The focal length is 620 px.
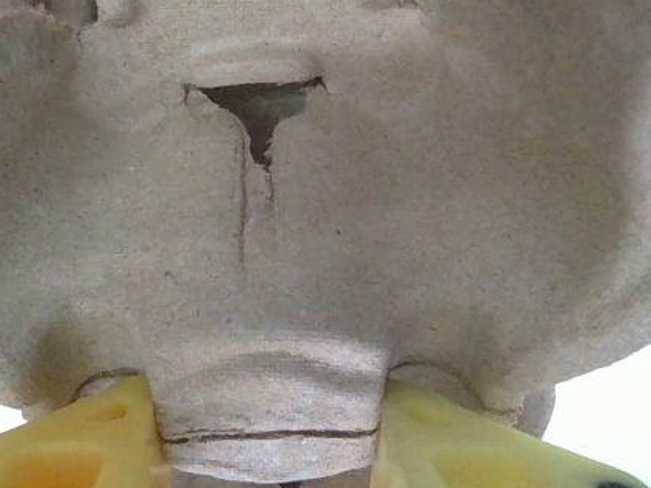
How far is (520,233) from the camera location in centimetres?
8.6

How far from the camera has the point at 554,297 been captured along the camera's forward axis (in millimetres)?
84

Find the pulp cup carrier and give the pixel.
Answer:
[266, 133]

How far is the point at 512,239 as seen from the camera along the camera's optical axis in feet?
0.284

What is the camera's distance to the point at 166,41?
98 mm

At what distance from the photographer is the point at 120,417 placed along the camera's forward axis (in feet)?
0.257

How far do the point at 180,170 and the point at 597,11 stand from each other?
0.059 m

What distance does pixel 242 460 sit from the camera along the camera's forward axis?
0.085 meters

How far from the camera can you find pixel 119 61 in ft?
0.314

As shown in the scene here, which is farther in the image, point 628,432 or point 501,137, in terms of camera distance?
point 628,432

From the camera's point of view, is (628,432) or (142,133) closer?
(142,133)

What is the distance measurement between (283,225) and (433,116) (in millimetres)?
29

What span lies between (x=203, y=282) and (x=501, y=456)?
0.042m

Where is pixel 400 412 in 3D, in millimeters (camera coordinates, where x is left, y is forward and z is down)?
(-10, 83, 22)

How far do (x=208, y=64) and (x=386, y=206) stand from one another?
0.127ft

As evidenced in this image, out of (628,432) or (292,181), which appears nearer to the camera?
(292,181)

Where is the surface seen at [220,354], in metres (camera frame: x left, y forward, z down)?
(0.013, 0.079, 0.014)

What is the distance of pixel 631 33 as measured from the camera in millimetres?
66
